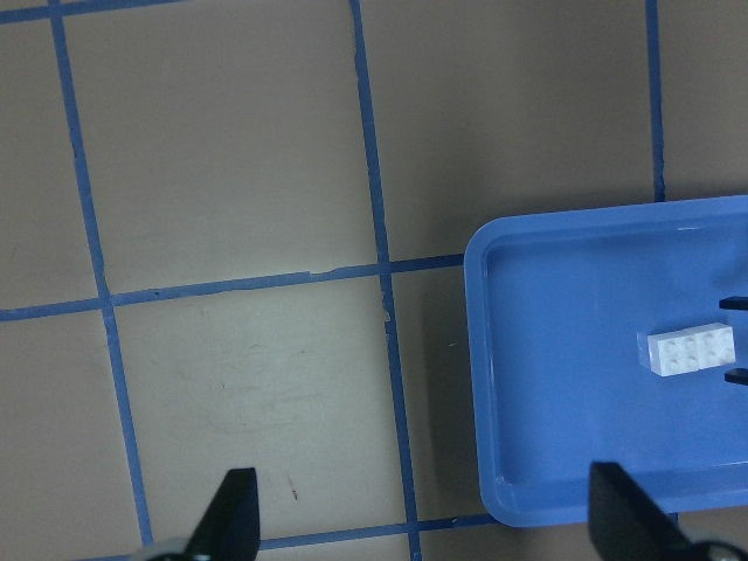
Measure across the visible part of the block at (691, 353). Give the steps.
True size: about 3.6 cm
Opposite edges: (687, 329), (695, 370)
Size in pixels = sqrt((695 - 687)^2 + (370 - 329)^2) = 42 px
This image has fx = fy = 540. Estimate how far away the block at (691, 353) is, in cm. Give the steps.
Depth = focal length * true size / size in pixels = 540 * 3.6 / 42 = 46.3 cm
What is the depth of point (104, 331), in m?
0.469
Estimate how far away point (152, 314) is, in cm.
46.8
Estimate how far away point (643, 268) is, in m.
0.469
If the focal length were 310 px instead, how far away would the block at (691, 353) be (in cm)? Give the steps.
Depth = focal length * true size / size in pixels = 310 * 3.6 / 42 = 26.6 cm
